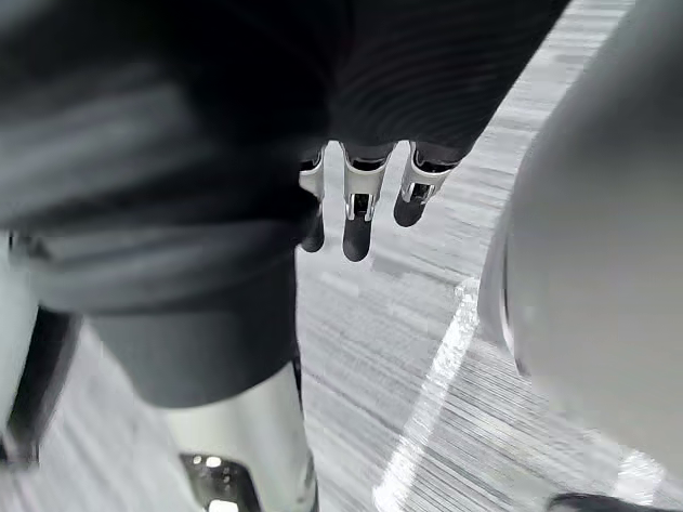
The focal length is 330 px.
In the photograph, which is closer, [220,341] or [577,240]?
[220,341]

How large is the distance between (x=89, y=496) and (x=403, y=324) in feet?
3.313

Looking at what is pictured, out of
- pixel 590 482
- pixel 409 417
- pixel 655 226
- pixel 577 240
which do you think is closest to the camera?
pixel 655 226

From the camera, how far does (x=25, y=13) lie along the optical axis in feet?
0.102

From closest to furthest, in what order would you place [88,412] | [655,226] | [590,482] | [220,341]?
[220,341], [655,226], [590,482], [88,412]

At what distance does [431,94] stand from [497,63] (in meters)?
0.012

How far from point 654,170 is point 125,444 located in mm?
1111

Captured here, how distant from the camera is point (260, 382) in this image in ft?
0.199

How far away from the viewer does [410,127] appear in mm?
77

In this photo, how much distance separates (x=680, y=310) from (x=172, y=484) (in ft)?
3.107

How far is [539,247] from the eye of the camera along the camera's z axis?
132mm

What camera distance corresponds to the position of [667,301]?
0.095 m

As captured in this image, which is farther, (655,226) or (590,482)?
(590,482)

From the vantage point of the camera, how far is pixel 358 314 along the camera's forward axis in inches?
23.83

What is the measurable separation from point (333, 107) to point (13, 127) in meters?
0.050

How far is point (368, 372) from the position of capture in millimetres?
570

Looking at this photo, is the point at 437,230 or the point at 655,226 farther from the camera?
the point at 437,230

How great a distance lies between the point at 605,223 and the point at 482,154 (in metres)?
0.520

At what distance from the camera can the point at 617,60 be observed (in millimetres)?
102

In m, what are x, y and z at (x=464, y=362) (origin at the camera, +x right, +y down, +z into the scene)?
(0.191, 0.165, 0.505)

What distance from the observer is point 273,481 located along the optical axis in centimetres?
6.2

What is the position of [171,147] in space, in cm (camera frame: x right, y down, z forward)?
(-2.2, -1.4, 4.2)

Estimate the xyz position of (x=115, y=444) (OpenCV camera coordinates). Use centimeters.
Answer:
(-61.0, 50.8, 83.7)
